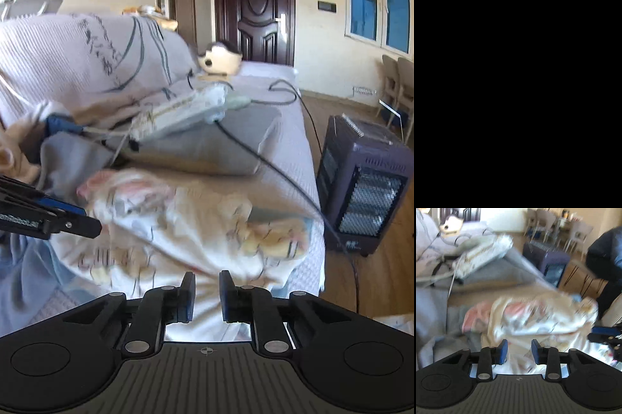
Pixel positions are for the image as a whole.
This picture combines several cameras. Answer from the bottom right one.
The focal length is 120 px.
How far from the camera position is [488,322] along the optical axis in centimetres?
18.7

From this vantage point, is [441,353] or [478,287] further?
[478,287]

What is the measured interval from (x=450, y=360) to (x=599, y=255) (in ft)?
3.651

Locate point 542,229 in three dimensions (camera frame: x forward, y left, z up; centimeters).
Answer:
(202.4, -48.7, 171.1)

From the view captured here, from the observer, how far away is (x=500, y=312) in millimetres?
193

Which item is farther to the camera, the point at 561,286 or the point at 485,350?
the point at 561,286

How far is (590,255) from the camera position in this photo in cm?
84.8

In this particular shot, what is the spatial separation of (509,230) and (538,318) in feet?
10.863

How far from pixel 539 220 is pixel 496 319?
2686 mm

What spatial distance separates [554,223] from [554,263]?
188.0cm

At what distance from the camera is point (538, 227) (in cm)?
209.8

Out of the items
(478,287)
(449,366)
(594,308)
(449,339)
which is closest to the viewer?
(449,366)

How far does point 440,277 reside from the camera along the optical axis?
0.828ft

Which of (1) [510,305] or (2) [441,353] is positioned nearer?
(2) [441,353]

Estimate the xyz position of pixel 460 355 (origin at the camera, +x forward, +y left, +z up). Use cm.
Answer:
(8.4, 4.8, -3.6)

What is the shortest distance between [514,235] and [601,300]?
263.9 centimetres

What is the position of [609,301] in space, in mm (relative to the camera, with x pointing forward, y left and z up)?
(713, -688, 77)

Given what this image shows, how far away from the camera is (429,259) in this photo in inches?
16.90

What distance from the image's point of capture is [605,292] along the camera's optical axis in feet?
2.385

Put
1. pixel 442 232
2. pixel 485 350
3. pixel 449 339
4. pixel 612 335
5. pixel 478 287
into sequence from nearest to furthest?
1. pixel 485 350
2. pixel 612 335
3. pixel 449 339
4. pixel 478 287
5. pixel 442 232

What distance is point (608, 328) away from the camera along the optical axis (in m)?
0.157

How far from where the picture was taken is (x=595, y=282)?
4.490 feet

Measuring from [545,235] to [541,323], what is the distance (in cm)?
248.8
